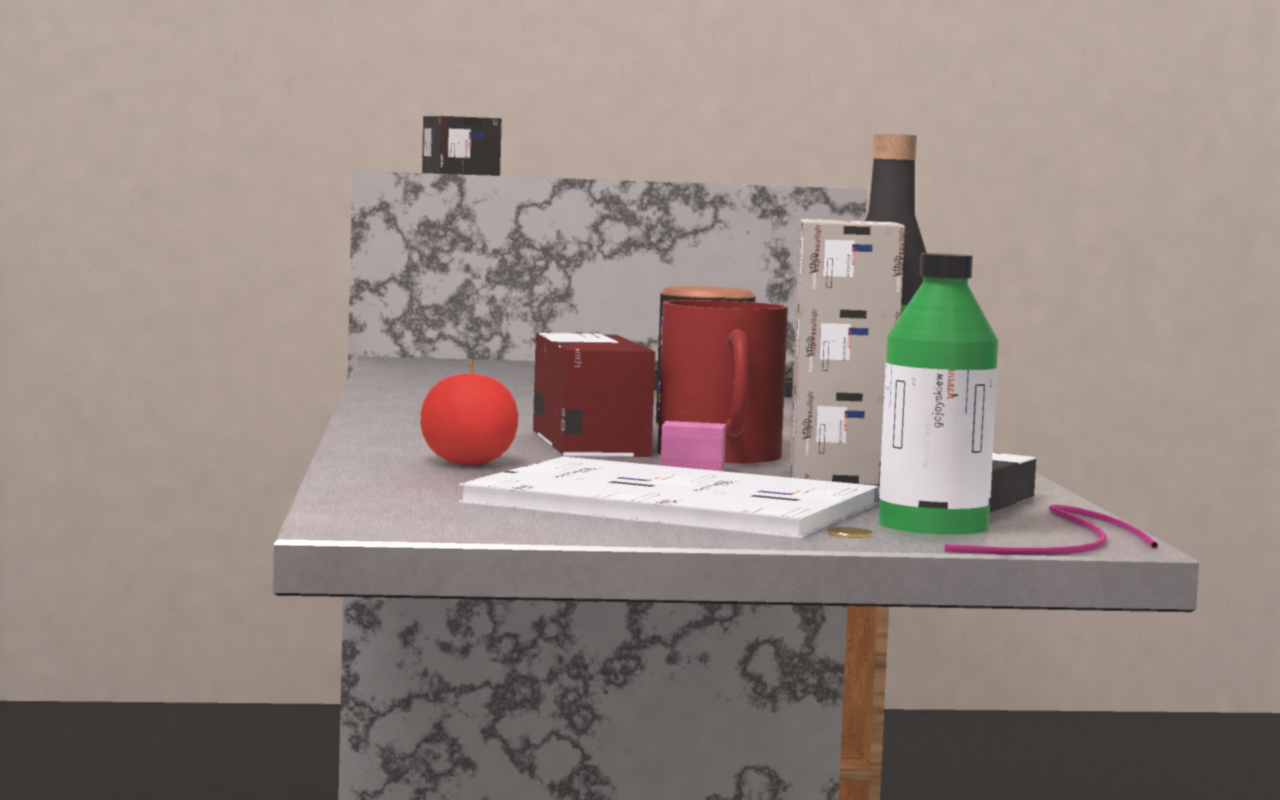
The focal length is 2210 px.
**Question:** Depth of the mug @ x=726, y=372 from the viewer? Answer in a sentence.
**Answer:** I'd estimate 1.53 meters.

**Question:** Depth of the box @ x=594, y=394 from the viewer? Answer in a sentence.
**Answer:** I'd estimate 1.54 meters.

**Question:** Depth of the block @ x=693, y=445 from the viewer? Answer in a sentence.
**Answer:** I'd estimate 1.46 meters.

